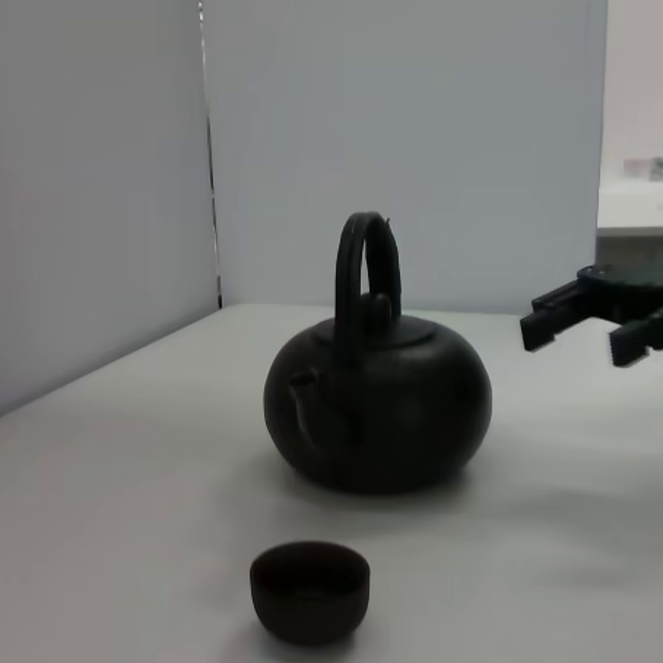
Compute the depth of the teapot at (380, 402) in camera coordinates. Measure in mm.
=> 471
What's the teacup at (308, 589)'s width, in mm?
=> 48
